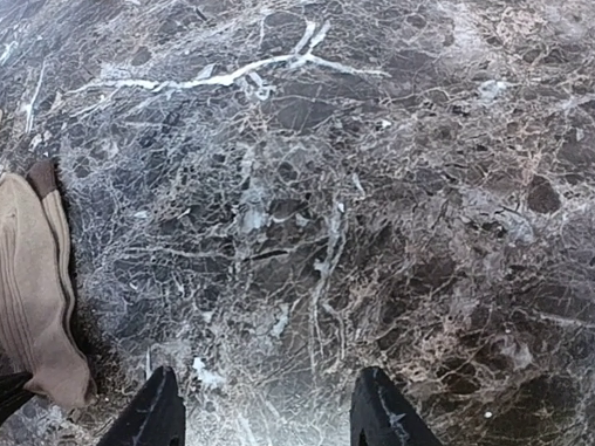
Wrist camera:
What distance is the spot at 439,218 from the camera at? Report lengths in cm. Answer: Approx. 16.6 centimetres.
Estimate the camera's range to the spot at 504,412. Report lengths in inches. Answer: Approx. 5.6 inches.
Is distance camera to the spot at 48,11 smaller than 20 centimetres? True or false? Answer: False.
